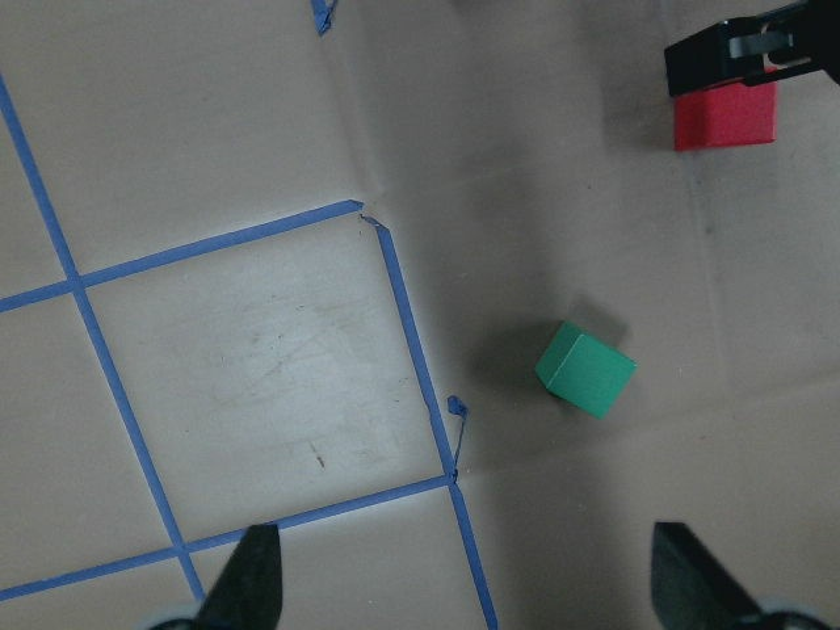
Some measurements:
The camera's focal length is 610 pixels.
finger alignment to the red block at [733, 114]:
Right 192 mm; up 164 mm
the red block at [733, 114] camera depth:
406 mm
